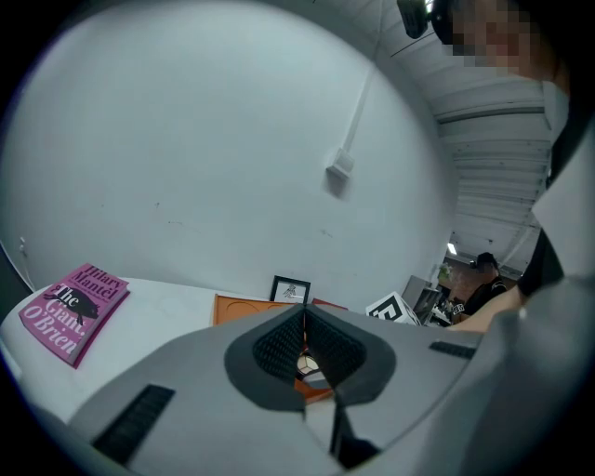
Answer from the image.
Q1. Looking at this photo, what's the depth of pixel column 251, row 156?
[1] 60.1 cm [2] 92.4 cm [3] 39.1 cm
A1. [3]

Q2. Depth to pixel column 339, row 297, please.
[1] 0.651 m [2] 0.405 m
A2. [1]

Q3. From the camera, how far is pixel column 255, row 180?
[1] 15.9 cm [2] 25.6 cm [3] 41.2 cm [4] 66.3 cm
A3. [3]

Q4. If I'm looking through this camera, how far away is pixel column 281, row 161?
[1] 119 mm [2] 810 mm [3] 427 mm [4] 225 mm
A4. [3]

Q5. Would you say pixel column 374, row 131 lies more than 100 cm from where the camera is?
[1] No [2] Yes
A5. [1]

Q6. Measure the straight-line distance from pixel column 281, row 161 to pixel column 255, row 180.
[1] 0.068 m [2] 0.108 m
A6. [2]

